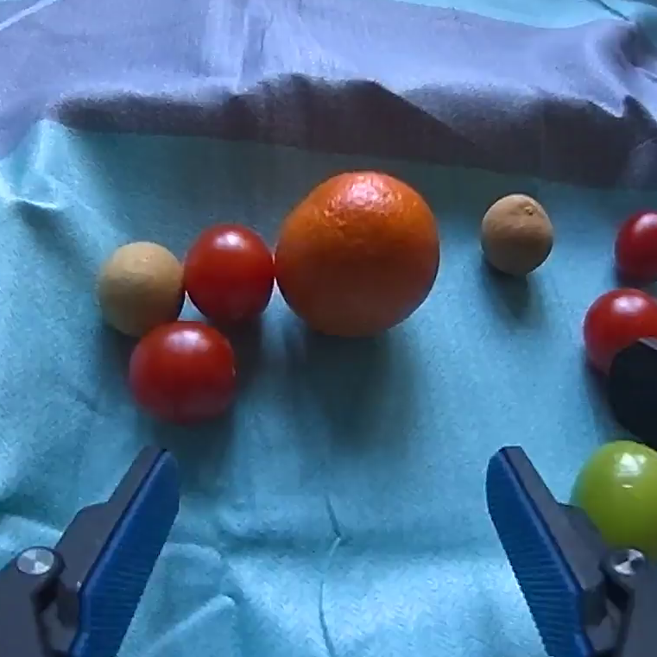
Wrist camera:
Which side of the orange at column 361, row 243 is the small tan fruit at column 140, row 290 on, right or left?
left
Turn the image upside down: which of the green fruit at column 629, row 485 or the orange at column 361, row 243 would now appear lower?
the orange
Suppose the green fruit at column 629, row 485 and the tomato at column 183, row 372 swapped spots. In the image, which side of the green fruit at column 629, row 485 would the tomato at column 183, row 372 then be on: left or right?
right
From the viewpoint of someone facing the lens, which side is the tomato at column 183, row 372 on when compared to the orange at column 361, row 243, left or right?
right
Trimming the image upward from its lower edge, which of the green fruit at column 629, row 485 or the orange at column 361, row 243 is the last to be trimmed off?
the orange
